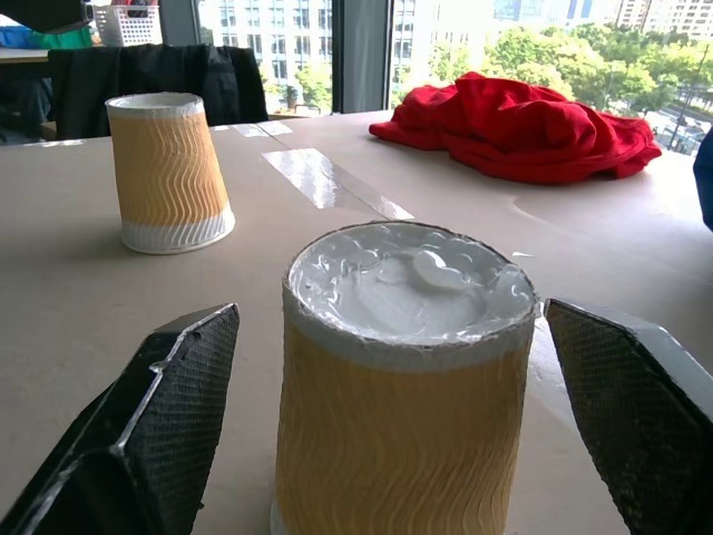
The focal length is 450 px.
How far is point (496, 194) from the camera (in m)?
0.389
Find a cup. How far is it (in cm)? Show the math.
Position in the image: (174, 205)
Opposite edges: (116, 178), (219, 166)
Size in the image = √((219 - 116)² + (178 - 166)²) = 104 px
True size ≈ 6.1 cm
Depth = focal length × true size / size in the image = 450 × 6.1 / 104 = 26.4 cm
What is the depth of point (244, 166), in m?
0.430
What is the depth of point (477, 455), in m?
0.090
